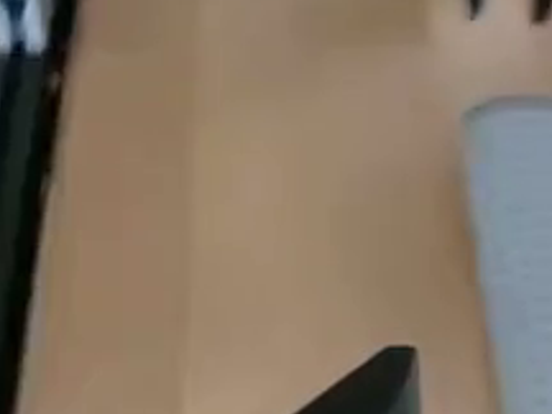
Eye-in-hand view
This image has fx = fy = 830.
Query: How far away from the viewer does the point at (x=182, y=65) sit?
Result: Its depth is about 0.343 metres.
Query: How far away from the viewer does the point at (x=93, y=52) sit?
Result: Its depth is about 0.349 metres.
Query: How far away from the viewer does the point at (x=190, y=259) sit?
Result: Its depth is about 0.294 metres.
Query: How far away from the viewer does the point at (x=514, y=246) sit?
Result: Its depth is about 0.286 metres.
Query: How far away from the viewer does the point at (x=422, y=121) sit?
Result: Its depth is about 0.320 metres.
